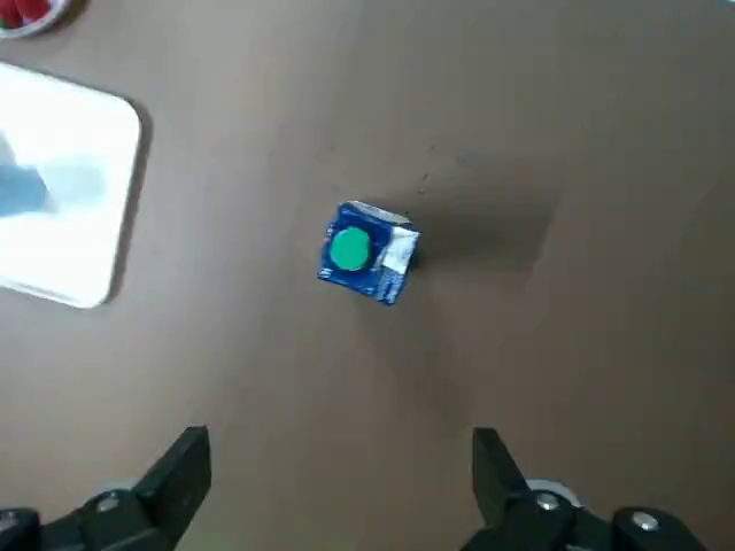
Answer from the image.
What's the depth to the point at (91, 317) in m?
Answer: around 0.577 meters
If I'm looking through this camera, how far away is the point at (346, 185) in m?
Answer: around 0.548 meters
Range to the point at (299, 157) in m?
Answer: around 0.545 meters
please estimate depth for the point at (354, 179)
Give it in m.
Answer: around 0.547 meters
